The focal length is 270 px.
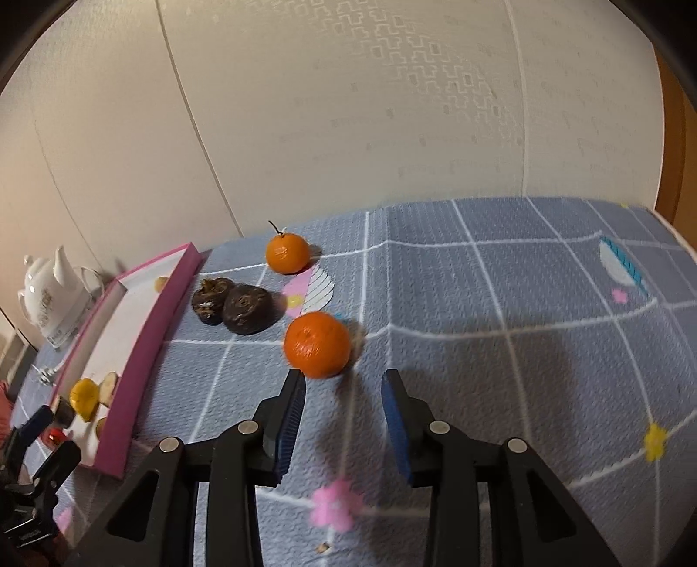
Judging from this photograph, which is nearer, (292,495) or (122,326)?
(292,495)

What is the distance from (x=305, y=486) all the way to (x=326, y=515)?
0.020m

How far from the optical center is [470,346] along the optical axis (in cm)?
15.2

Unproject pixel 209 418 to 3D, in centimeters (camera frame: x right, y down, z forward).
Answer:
(-9.0, 7.8, 15.4)

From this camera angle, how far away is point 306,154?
0.887 feet

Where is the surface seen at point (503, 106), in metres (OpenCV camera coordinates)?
(0.180, -0.220, 0.199)

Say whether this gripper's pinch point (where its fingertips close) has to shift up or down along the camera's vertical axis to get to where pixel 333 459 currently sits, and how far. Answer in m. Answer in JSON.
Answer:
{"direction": "down", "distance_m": 0.044}

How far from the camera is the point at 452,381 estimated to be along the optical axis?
13.8cm

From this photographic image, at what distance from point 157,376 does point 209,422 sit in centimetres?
8.7

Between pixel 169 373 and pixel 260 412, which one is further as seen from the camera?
pixel 169 373

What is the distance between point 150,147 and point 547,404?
19.12 inches

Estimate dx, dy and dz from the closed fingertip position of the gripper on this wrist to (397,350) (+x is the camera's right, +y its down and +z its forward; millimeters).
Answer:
(32, -8, 32)

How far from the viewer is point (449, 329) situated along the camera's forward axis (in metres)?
0.164

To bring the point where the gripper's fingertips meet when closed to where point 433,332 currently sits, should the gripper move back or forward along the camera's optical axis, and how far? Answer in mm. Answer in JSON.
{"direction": "forward", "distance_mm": 36}

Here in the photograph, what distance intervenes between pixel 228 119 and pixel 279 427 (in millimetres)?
320

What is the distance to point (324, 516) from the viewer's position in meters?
0.100

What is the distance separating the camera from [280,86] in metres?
0.212

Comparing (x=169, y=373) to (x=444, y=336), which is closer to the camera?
(x=444, y=336)

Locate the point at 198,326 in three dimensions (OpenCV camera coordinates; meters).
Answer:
(-0.136, 0.021, 0.228)

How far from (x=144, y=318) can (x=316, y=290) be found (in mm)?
229

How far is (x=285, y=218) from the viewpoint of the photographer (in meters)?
0.333

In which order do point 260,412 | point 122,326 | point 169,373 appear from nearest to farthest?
point 260,412 < point 169,373 < point 122,326

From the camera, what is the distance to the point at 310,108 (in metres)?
0.231

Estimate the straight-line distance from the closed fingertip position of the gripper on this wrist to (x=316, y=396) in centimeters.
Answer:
3.4

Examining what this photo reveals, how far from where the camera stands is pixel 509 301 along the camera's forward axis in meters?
0.167

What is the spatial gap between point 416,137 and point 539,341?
0.236m

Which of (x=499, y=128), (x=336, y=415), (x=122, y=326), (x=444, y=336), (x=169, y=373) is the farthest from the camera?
(x=122, y=326)
